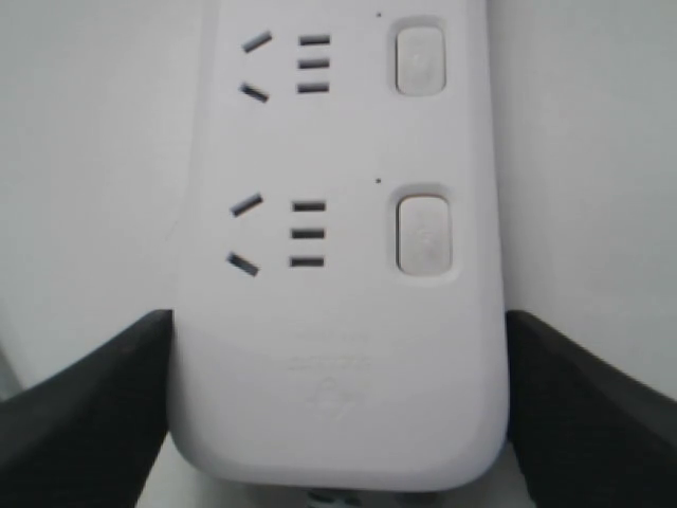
Query: How much is the distance from pixel (x=77, y=474) to pixel (x=331, y=301)? Answer in centimeters. Number only.
Result: 5.2
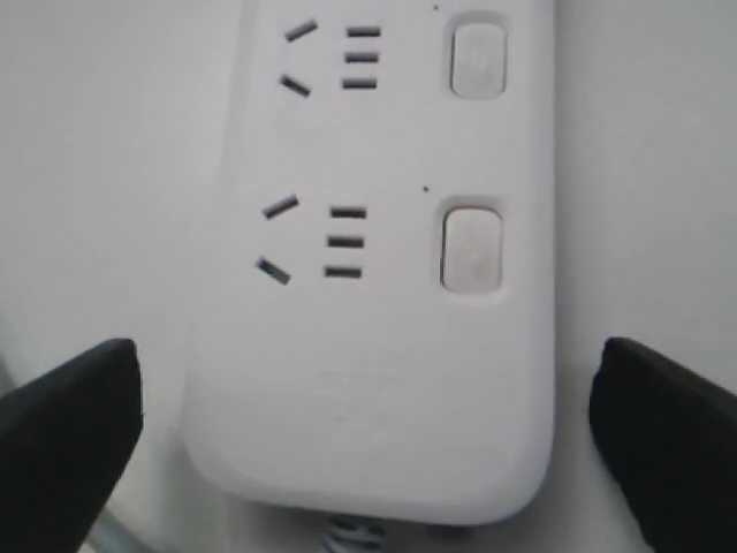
Query: How much is the distance from pixel (x=423, y=206) to pixel (x=356, y=121)? Answer in centimeters. Number only.
Result: 2.3
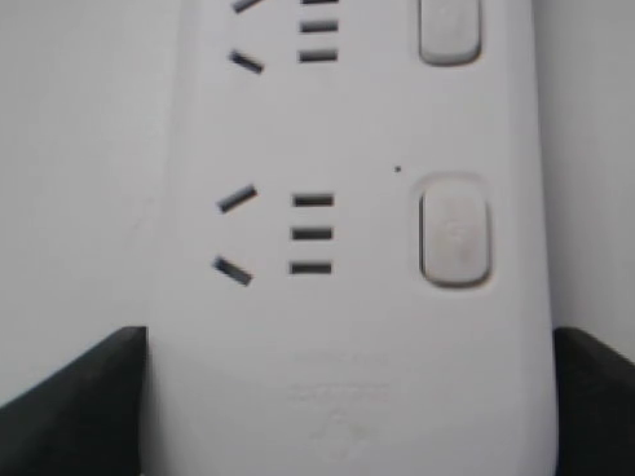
Query: How much is the distance from pixel (x=479, y=446) to pixel (x=45, y=83)? Answer in centimeters. Number only.
Result: 13.9
